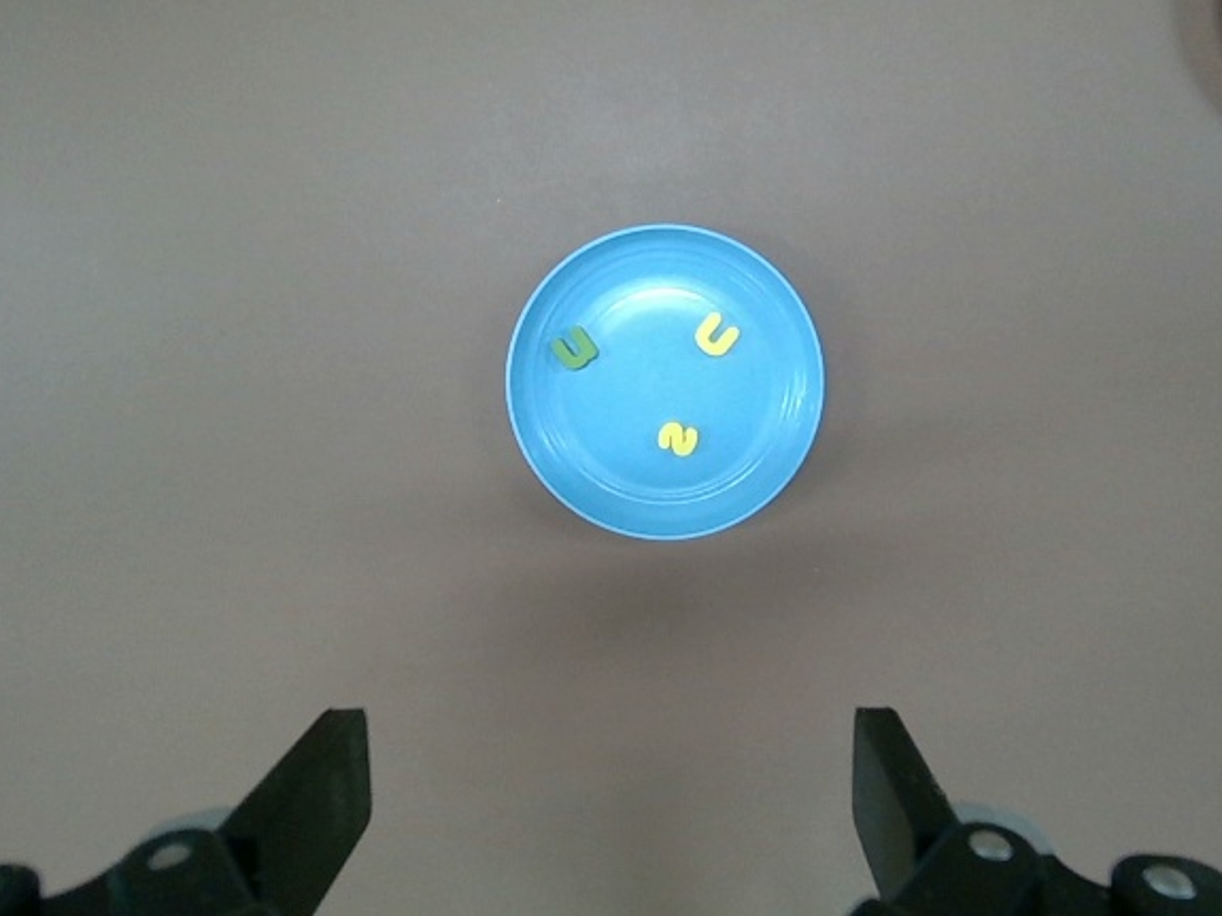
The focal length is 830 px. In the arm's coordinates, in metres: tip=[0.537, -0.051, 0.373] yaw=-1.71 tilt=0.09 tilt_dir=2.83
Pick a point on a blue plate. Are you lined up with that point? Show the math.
Blue plate: at (619, 449)
Where the gripper would land: (658, 408)
Gap right in the picture ≈ -0.027 m
Gap up in the picture ≈ -0.026 m
Picture right, in the arm's axes = (cos(yaw), sin(yaw)) = (cos(-1.71), sin(-1.71)) = (-0.139, -0.990)
Picture up, in the arm's axes = (-sin(yaw), cos(yaw)) = (0.990, -0.139)
Move = gap right × picture right + gap up × picture up = -0.027 × (-0.139, -0.990) + (-0.026) × (0.990, -0.139) = (-0.022, 0.030) m
Target = tip + move = (0.537, -0.051) + (-0.022, 0.030) = (0.515, -0.021) m
Length of the move = √((-0.022)² + 0.030²) = 0.037 m
Lined up (within 0.02 m)? 0.037 ≥ 0.02, so no
